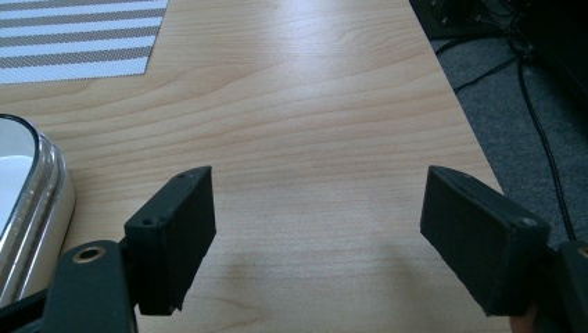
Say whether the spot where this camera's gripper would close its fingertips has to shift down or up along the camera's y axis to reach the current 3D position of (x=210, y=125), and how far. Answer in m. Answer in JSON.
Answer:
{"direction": "up", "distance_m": 0.027}

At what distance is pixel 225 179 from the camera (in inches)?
5.36

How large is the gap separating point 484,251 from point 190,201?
72 mm

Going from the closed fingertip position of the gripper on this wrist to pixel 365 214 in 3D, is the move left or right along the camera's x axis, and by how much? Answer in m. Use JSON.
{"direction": "right", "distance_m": 0.021}

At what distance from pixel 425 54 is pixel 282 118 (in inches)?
3.73

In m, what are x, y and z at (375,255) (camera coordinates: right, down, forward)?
(0.031, 0.034, 0.115)

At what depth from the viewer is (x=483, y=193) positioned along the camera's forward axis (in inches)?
2.93

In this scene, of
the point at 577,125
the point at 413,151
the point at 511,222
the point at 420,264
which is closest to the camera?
the point at 511,222

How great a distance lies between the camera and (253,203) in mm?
129

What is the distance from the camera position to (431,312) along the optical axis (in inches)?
4.06

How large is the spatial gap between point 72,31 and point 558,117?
1.379 m

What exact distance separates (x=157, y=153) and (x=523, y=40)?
162.5cm

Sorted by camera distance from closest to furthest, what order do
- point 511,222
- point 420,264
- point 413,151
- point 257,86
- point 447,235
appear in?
point 511,222 → point 447,235 → point 420,264 → point 413,151 → point 257,86

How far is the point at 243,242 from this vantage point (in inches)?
4.73

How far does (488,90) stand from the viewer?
1137mm

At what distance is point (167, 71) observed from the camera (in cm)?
17.8

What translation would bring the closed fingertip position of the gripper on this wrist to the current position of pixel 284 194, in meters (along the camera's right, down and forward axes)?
(-0.012, 0.006, 0.018)

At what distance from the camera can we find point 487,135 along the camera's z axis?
1031mm

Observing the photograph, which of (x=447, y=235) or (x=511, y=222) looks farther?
(x=447, y=235)

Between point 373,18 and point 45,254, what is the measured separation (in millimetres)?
212

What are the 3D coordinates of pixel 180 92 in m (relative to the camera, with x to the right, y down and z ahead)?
(-0.063, -0.041, 0.168)

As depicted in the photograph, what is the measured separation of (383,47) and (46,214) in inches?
7.24

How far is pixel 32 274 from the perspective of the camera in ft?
0.335

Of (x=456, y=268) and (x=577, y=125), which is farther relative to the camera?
(x=577, y=125)

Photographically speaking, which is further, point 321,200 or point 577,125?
point 577,125

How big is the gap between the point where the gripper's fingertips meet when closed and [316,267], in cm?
3.1

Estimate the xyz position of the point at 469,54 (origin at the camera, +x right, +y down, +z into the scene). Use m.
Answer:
(0.737, -0.466, 1.253)
